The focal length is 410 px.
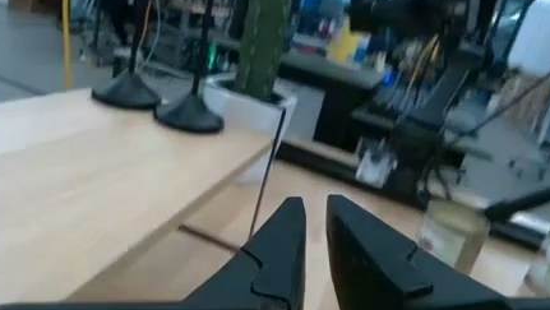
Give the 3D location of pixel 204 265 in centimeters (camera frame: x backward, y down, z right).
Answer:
(-44.4, 11.8, -7.5)

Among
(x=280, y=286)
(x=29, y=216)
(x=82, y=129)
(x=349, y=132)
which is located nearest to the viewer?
(x=280, y=286)

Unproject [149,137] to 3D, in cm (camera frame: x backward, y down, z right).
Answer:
(-34.5, -1.5, -10.5)

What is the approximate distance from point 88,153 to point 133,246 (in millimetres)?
108

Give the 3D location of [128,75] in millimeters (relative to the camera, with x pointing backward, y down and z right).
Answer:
(-412, -80, -148)

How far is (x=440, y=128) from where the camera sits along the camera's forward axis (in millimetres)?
710

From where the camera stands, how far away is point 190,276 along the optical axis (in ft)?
1.390

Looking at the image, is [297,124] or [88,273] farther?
[297,124]

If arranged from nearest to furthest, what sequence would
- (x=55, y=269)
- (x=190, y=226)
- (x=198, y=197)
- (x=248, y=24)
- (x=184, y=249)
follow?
(x=55, y=269) → (x=198, y=197) → (x=184, y=249) → (x=190, y=226) → (x=248, y=24)

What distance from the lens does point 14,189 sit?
22.6cm

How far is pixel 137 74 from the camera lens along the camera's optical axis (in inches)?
16.63

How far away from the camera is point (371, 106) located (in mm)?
1118

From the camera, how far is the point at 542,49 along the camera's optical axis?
14.096 ft

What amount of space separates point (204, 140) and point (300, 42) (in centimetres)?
103.8

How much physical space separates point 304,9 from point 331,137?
0.376 metres

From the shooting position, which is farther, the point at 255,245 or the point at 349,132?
the point at 349,132

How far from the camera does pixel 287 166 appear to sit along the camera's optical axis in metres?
0.770

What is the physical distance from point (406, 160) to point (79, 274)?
0.654 m

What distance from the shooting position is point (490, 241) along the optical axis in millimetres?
686

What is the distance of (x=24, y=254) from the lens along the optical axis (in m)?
0.184

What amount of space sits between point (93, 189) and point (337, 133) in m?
0.933

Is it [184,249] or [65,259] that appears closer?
[65,259]
